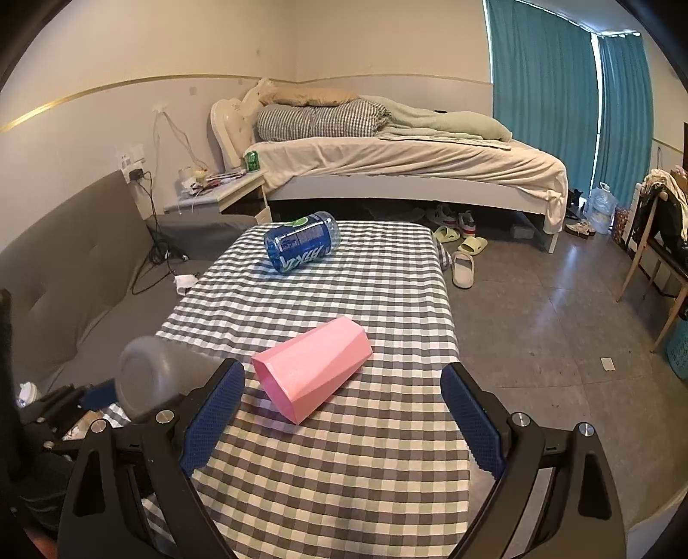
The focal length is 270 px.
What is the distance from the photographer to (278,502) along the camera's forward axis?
0.495 feet

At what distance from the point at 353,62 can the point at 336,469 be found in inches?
121.18

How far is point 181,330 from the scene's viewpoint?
1.021ft

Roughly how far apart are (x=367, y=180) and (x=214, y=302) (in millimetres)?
1191

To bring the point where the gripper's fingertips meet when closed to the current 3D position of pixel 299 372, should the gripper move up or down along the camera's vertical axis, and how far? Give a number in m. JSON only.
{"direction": "down", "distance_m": 0.026}

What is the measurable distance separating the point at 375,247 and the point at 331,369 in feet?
0.921

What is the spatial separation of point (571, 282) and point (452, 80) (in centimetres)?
223.7

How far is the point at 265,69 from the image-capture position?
5.386 ft

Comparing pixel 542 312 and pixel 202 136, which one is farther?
pixel 202 136

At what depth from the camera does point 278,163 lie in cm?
139.3

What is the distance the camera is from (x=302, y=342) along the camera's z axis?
21.2 cm

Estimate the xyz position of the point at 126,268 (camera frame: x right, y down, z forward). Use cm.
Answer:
(-83.6, -7.8, 75.9)

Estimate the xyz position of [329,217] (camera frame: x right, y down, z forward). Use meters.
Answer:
(-0.023, -0.112, 0.406)

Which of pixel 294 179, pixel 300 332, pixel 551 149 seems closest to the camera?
pixel 300 332

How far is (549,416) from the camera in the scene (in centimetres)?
59.4

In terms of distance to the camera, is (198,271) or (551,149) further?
(551,149)

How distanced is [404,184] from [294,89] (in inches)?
45.28

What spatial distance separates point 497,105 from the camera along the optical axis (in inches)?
75.86

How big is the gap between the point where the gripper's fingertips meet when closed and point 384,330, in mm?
171

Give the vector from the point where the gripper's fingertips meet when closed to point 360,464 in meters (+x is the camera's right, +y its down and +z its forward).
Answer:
(0.011, 0.103, 0.048)

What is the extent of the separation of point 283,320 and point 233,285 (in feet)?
0.396

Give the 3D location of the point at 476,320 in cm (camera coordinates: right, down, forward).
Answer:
(53.3, 13.0, 97.4)

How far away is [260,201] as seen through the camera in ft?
4.651

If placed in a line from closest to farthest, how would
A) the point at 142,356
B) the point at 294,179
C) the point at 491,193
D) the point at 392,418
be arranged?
the point at 142,356 < the point at 392,418 < the point at 491,193 < the point at 294,179

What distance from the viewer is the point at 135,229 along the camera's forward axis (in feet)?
2.611

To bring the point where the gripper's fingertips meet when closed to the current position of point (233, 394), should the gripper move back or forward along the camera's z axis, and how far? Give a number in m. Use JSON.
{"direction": "back", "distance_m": 0.032}

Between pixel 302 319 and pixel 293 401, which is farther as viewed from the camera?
pixel 302 319
